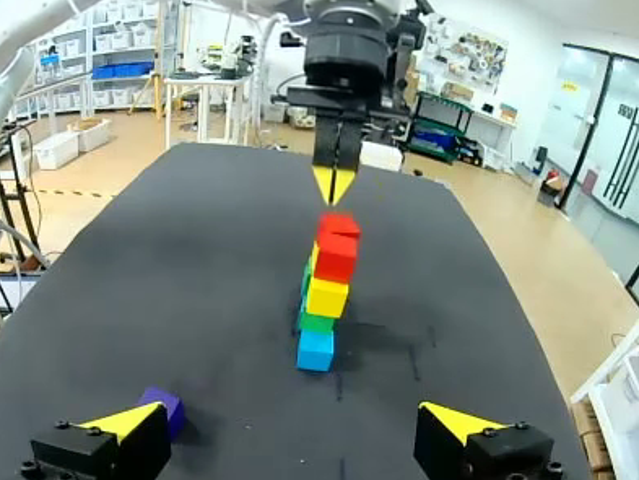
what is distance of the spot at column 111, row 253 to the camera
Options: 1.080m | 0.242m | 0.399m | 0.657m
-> 0.399m
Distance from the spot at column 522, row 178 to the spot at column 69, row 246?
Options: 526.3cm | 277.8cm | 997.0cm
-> 526.3cm
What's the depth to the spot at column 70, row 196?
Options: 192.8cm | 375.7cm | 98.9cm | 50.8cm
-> 192.8cm
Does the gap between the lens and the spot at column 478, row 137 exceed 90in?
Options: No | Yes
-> Yes
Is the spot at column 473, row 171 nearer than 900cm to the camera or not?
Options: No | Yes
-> Yes
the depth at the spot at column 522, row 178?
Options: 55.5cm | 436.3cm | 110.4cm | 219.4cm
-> 436.3cm
